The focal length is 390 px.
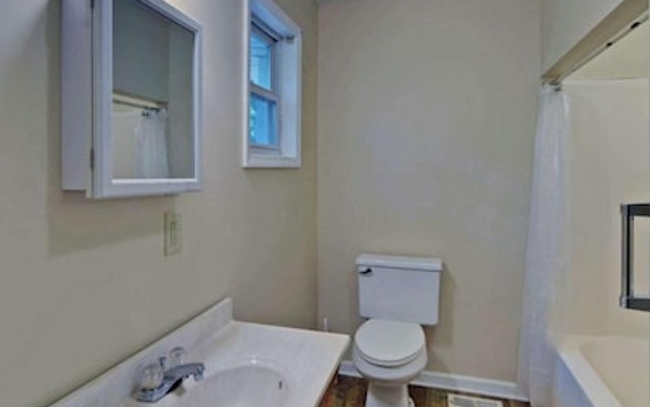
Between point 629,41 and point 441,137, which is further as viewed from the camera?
point 441,137

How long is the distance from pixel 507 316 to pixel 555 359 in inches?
14.0

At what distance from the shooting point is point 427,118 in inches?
97.9

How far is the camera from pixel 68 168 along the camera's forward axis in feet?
2.73

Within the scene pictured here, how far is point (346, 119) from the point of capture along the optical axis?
2.62 meters

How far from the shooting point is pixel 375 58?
2530mm

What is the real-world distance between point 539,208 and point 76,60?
2247mm

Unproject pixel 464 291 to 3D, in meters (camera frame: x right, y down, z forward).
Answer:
(0.86, 0.54, 2.53)

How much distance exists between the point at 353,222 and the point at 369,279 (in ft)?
1.29

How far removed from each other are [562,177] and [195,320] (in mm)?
1968

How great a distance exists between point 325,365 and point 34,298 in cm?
79

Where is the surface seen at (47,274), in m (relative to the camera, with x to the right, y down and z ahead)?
(-0.59, 0.15, 0.83)

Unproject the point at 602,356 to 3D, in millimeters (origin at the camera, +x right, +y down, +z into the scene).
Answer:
(1468, 797, 2213)

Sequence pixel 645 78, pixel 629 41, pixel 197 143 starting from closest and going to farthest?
pixel 197 143 → pixel 629 41 → pixel 645 78

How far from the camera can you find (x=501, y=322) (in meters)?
2.49

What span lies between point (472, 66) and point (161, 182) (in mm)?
2052

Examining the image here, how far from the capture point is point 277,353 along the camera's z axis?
132cm

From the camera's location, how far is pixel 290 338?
1.41 metres

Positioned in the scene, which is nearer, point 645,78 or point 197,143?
point 197,143

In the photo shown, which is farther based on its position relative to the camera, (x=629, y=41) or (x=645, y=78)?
(x=645, y=78)

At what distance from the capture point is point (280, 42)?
7.27 feet

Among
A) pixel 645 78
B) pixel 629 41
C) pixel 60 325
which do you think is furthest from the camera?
pixel 645 78

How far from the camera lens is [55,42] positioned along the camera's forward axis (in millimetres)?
803
